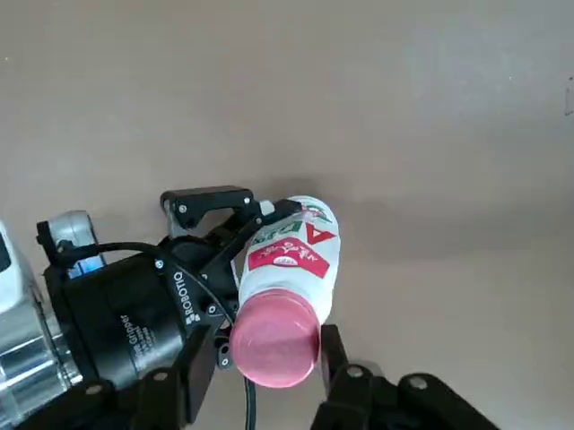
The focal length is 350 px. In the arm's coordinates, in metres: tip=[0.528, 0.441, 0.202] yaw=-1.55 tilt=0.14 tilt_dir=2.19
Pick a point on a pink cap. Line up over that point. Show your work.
Pink cap: pixel (276, 339)
Spot straight below the gripper: (269, 338)
Error right in the picture: about 0.004 m
Error up in the picture: about 0.004 m
Picture right, in the arm's axes = (cos(yaw), sin(yaw)) = (cos(-1.55), sin(-1.55)) = (0.021, -1.000)
Picture up, in the arm's axes = (-sin(yaw), cos(yaw)) = (1.000, 0.021)
Move = error right * picture right + error up * picture up = 0.004 * (0.021, -1.000) + 0.004 * (1.000, 0.021) = (0.004, -0.004) m
New position = tip + move = (0.528, 0.441) + (0.004, -0.004) = (0.532, 0.437) m
Length of the move = sqrt(0.004^2 + (-0.004)^2) = 0.006 m
Lined up before moving (within 0.02 m)? 0.006 < 0.02, so yes
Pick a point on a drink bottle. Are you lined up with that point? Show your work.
Drink bottle: pixel (291, 254)
Spot straight below the gripper: (269, 338)
Error right in the picture: about 0.006 m
Error up in the picture: about 0.026 m
Picture right, in the arm's axes = (cos(yaw), sin(yaw)) = (cos(-1.55), sin(-1.55)) = (0.021, -1.000)
Picture up, in the arm's axes = (-sin(yaw), cos(yaw)) = (1.000, 0.021)
Move = error right * picture right + error up * picture up = 0.006 * (0.021, -1.000) + 0.026 * (1.000, 0.021) = (0.026, -0.005) m
New position = tip + move = (0.528, 0.441) + (0.026, -0.005) = (0.554, 0.436) m
Length of the move = sqrt(0.026^2 + (-0.005)^2) = 0.026 m
Lined up (within 0.02 m)? 0.026 >= 0.02, so no
